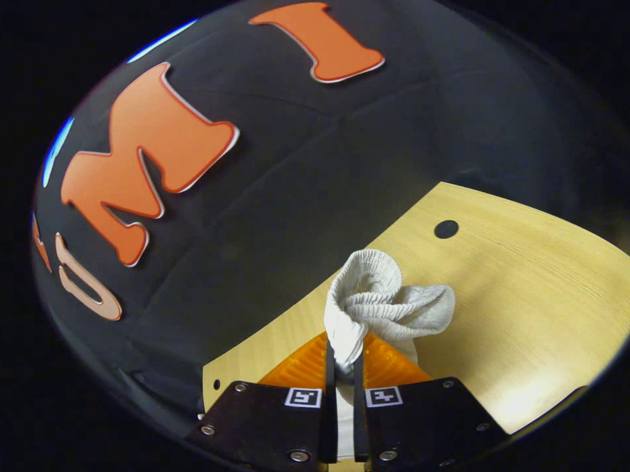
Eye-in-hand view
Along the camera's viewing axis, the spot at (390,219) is 17.8 inches out.
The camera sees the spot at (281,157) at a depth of 14.3 inches.
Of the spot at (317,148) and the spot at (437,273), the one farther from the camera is the spot at (317,148).
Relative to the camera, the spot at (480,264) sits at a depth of 8.3 inches.
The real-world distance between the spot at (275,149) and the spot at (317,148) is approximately 3.1 inches.
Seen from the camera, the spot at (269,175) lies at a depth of 14.3 inches.
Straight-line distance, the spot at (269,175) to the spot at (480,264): 14.8 inches.
